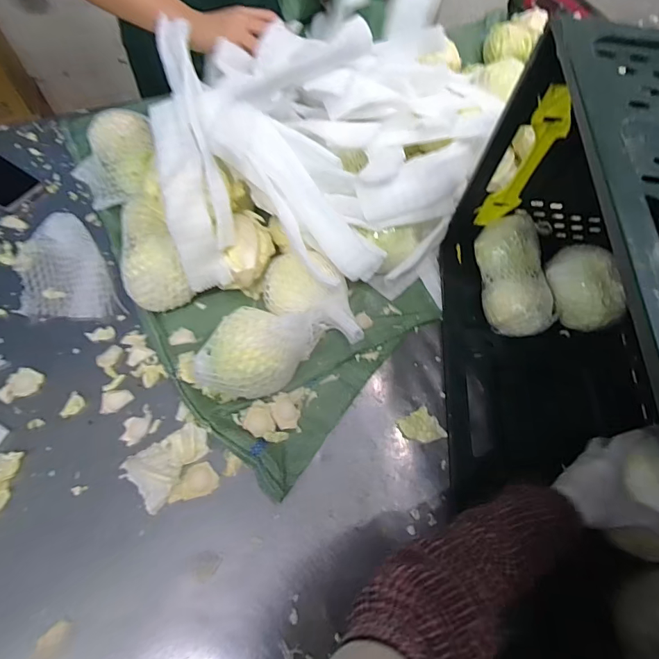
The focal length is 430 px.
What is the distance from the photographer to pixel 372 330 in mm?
668

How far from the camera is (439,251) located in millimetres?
719

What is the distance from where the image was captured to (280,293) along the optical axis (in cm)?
60.1

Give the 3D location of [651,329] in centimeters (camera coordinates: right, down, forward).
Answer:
(19.1, -0.1, 25.7)

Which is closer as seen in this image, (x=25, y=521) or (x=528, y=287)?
(x=25, y=521)

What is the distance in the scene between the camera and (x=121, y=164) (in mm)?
696

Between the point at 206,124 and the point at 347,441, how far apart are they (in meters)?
0.455

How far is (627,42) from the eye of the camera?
384 millimetres

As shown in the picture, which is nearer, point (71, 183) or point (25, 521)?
point (25, 521)

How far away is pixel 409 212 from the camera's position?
59.9cm

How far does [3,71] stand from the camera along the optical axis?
1.178 meters

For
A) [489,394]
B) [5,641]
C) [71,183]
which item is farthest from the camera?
[71,183]

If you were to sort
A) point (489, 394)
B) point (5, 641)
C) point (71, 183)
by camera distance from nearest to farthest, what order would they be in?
point (5, 641), point (489, 394), point (71, 183)

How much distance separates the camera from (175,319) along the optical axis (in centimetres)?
65.9

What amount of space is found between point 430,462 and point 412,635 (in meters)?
0.266

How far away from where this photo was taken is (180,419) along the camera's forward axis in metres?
0.597

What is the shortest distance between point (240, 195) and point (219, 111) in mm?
123

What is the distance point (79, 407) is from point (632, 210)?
0.645 m

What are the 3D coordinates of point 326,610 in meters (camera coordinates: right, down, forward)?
(-0.004, 0.318, 0.521)

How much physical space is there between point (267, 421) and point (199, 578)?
18.8 centimetres

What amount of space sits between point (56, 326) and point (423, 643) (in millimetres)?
606

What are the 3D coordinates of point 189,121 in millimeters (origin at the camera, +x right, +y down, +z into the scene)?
(-171, -257, 515)

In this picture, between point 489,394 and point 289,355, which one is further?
point 489,394
